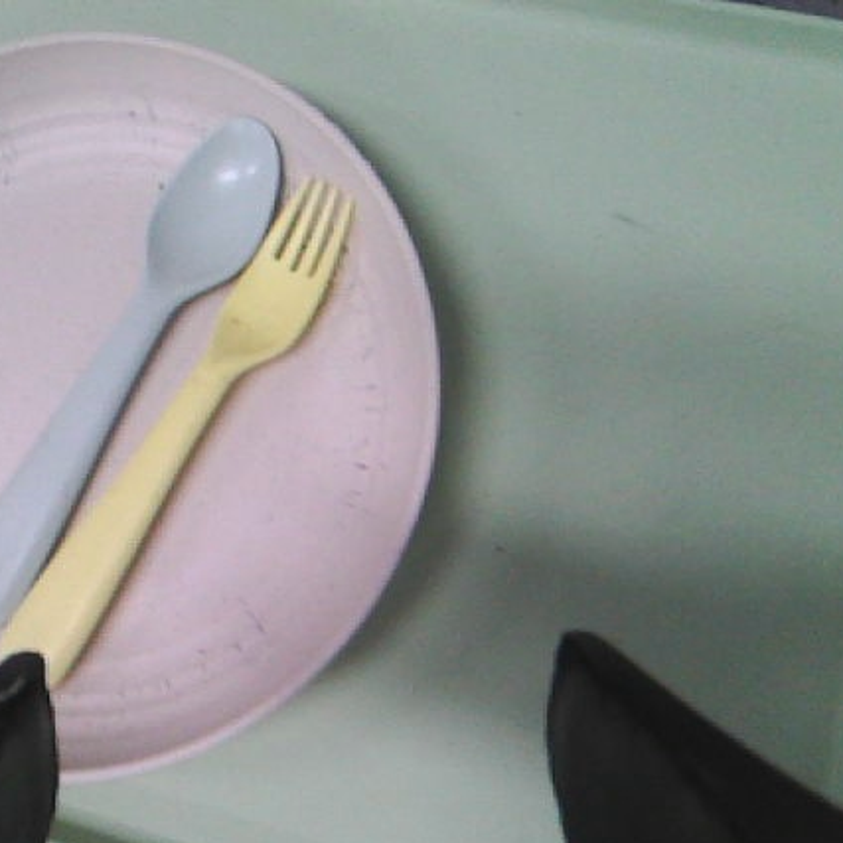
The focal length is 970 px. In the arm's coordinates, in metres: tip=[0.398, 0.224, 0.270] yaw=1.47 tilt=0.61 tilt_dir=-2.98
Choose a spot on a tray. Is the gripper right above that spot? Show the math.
Tray: pixel (668, 202)
Where the gripper would land: (418, 696)
Offset right in the image ≈ 0.076 m
Offset up in the image ≈ 0.134 m
Image right, in the arm's axes = (cos(yaw), sin(yaw)) = (cos(1.47), sin(1.47)) = (0.101, 0.995)
Image up, in the arm's axes = (-sin(yaw), cos(yaw)) = (-0.995, 0.101)
Move = offset right · image right + offset up · image up = 0.076 · (0.101, 0.995) + 0.134 · (-0.995, 0.101) = (-0.126, 0.089) m
New position = tip + move = (0.398, 0.224) + (-0.126, 0.089) = (0.272, 0.313) m
Distance to move = √((-0.126)² + 0.089²) = 0.154 m
Lined up (within 0.02 m)? 0.154 ≥ 0.02, so no
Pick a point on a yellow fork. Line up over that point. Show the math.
Yellow fork: pixel (277, 295)
Where the gripper would land: (418, 696)
Offset right in the image ≈ -0.033 m
Offset up in the image ≈ 0.109 m
Image right, in the arm's axes = (cos(yaw), sin(yaw)) = (cos(1.47), sin(1.47)) = (0.101, 0.995)
Image up, in the arm's axes = (-sin(yaw), cos(yaw)) = (-0.995, 0.101)
Move = offset right · image right + offset up · image up = -0.033 · (0.101, 0.995) + 0.109 · (-0.995, 0.101) = (-0.112, -0.022) m
New position = tip + move = (0.398, 0.224) + (-0.112, -0.022) = (0.286, 0.202) m
Distance to move = √((-0.112)² + (-0.022)²) = 0.114 m
Already lined up (within 0.02 m)? 0.114 ≥ 0.02, so no
